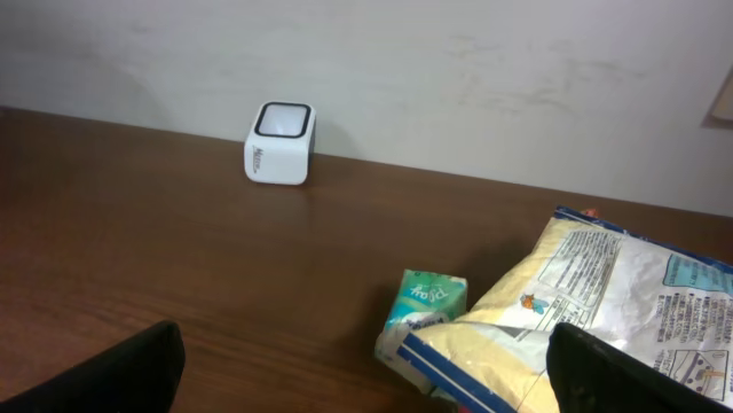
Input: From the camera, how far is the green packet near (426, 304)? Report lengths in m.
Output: Looks like 0.269 m.
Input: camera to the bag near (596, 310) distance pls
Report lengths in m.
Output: Approximately 0.223 m.
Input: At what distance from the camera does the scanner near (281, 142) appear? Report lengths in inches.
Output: 20.4 in or so.
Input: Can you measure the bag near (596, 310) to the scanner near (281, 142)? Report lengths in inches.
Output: I'd say 16.5 in.
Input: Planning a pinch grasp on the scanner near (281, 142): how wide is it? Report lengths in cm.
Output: 9.4 cm wide.
